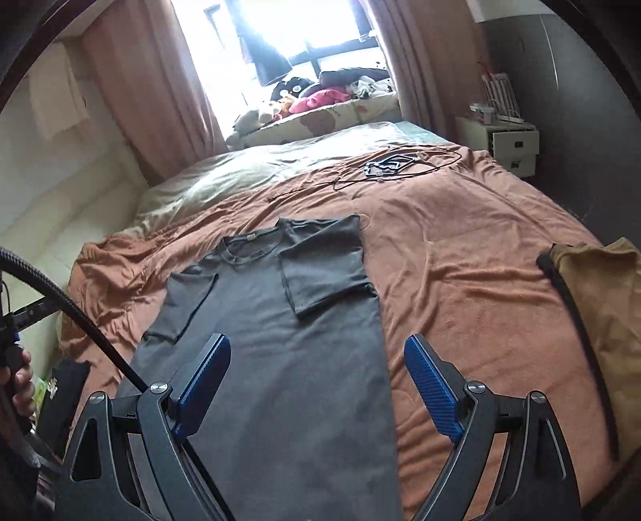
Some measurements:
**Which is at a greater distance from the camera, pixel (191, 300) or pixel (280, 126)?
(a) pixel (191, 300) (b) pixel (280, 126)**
b

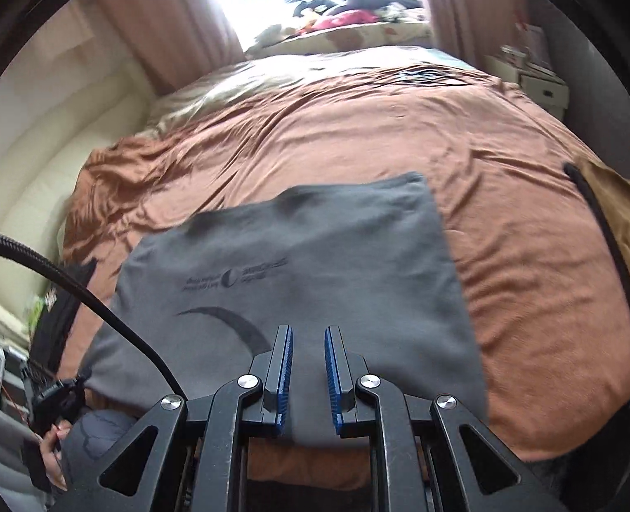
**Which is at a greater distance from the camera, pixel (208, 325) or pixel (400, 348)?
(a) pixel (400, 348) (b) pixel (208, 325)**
b

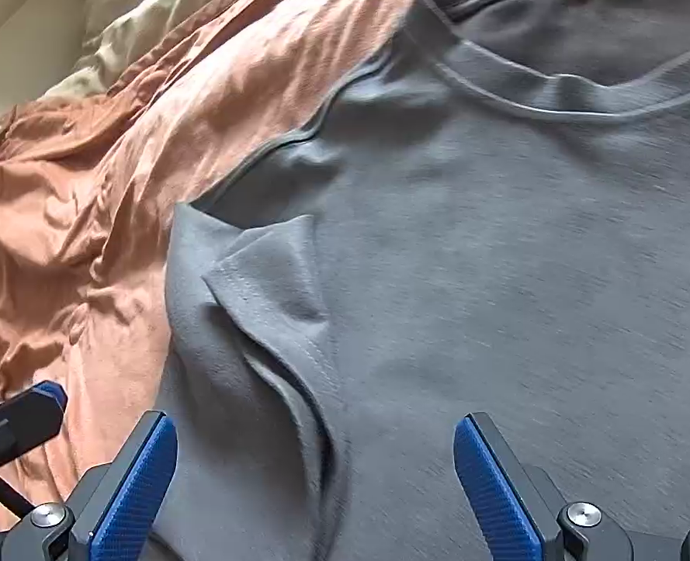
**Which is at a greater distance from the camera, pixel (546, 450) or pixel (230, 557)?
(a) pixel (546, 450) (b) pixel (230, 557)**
b

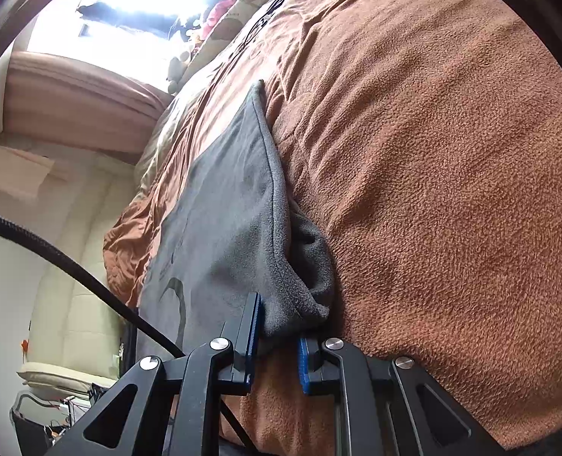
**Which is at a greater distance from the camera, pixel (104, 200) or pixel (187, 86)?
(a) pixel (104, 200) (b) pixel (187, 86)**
a

